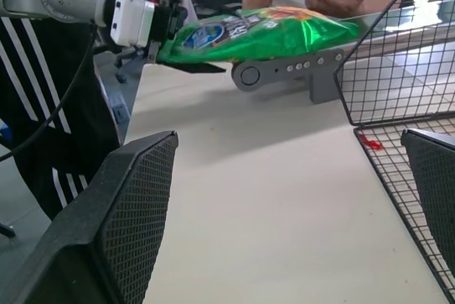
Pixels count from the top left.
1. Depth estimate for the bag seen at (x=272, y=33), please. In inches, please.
14.2 in.
